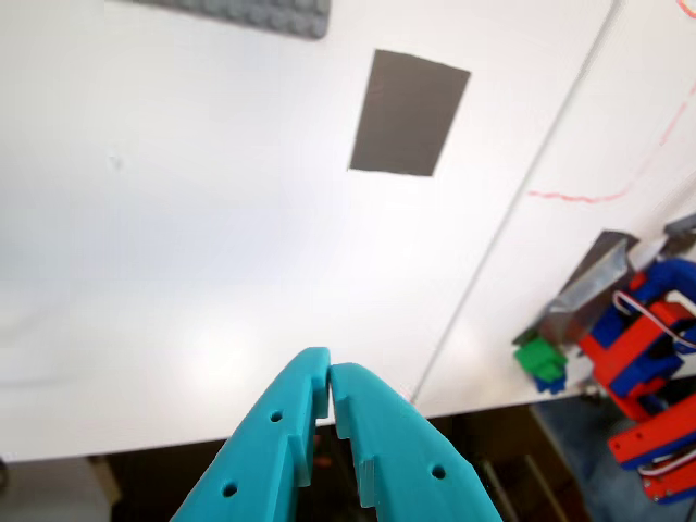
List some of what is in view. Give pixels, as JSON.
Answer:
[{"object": "white table", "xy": [164, 271]}]

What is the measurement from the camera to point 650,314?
264 millimetres

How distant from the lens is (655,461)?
0.261 metres

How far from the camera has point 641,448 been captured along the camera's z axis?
0.259 metres

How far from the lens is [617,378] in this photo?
29.2 centimetres
